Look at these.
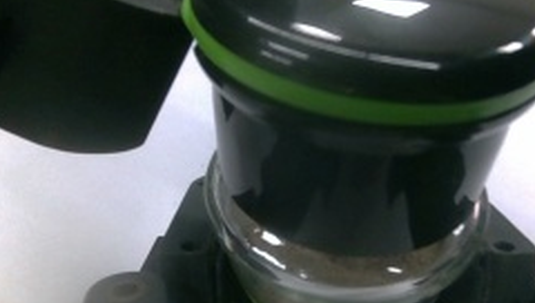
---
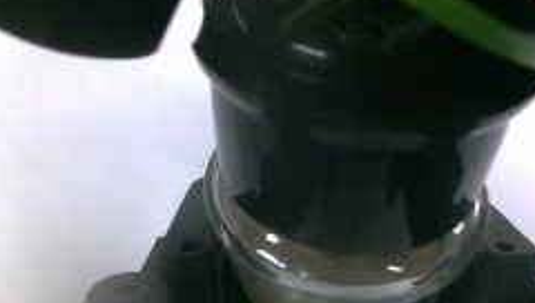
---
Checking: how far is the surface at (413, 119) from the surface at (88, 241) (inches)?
5.6 inches.

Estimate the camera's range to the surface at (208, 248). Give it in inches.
2.8 inches.

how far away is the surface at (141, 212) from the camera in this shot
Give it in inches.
6.8 inches.

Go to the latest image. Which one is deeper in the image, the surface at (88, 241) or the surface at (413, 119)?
The surface at (88, 241).

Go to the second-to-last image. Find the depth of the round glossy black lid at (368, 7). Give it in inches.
1.8 inches.

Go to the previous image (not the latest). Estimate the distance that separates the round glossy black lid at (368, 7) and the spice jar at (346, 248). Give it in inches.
1.1 inches.

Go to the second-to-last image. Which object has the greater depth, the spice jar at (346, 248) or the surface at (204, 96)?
The surface at (204, 96).

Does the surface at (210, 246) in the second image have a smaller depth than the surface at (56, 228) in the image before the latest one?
Yes.

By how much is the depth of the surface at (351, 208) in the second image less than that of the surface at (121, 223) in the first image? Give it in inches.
4.5 inches.

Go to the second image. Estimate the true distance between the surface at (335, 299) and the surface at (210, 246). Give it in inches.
0.9 inches.

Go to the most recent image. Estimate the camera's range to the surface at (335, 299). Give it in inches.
2.3 inches.

